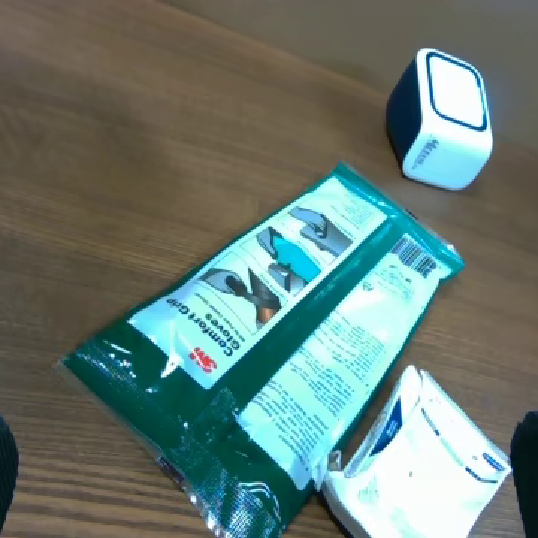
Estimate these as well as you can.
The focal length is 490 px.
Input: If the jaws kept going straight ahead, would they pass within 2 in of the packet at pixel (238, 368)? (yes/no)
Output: no
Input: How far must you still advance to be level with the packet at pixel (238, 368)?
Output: roughly 0.146 m
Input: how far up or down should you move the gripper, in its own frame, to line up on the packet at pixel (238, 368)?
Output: down: 0.095 m
